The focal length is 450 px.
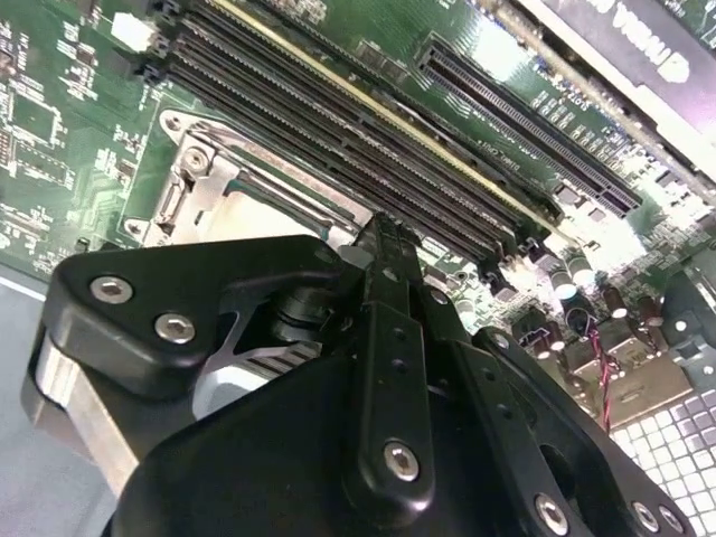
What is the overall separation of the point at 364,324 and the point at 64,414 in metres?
0.056

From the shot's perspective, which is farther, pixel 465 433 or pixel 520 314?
pixel 520 314

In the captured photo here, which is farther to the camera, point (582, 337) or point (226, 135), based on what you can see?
point (582, 337)

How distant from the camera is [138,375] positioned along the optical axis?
6.6 cm

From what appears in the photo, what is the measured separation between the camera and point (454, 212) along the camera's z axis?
0.164 metres

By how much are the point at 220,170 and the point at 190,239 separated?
0.039 metres

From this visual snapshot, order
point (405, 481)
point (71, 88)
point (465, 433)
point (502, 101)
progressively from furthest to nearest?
point (71, 88), point (502, 101), point (465, 433), point (405, 481)

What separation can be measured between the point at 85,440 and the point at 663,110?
10.7 centimetres

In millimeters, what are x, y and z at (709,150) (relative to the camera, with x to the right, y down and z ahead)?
(60, -20, 74)

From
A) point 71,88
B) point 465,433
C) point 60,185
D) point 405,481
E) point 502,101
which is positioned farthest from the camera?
point 60,185

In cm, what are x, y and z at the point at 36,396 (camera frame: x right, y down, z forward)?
(-5.5, 2.2, 7.6)

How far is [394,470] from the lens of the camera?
6.1cm

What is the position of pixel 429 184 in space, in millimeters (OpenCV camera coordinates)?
(26, -30, 159)

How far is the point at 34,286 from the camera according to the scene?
0.213m

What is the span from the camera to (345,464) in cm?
6.4

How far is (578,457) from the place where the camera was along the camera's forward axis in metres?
0.090

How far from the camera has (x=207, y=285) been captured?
82 mm

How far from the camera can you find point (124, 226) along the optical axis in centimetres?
18.7

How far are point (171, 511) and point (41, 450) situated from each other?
6.69 inches

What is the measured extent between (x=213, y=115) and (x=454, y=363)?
0.380 ft

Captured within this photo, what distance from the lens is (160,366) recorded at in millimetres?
65

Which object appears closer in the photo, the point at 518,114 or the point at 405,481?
the point at 405,481
